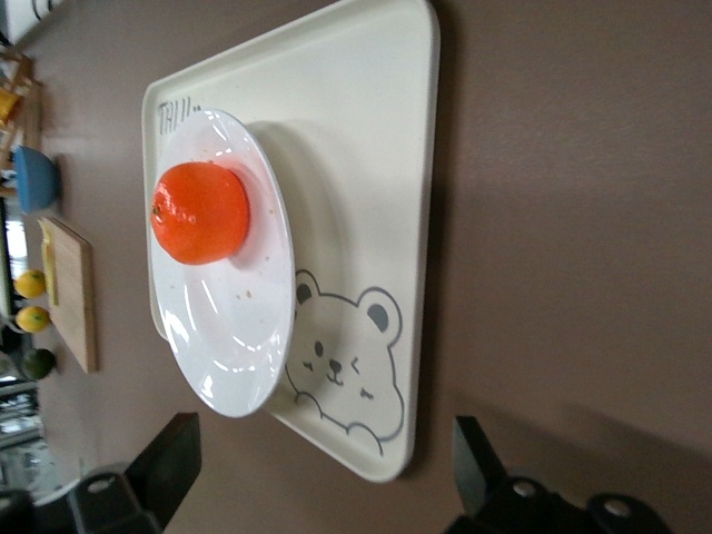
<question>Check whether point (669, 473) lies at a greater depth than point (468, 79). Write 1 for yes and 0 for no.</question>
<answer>0</answer>
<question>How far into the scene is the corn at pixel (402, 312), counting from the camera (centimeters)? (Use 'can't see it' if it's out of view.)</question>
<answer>can't see it</answer>
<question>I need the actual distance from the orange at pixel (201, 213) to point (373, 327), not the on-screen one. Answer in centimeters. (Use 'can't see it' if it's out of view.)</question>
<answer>14.0 centimetres</answer>
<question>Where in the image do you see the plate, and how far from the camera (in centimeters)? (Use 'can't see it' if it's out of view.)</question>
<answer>(235, 356), 36.3 centimetres</answer>
